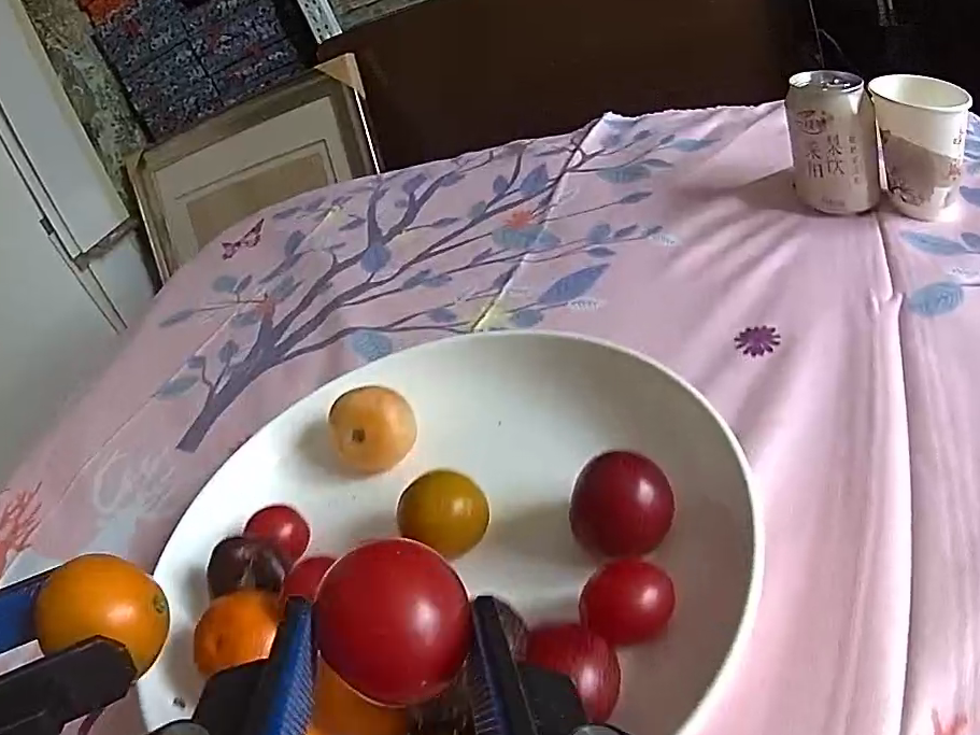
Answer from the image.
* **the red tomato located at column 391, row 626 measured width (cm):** 3.0
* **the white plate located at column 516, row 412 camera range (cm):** 31.9
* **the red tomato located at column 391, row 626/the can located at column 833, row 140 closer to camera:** red tomato
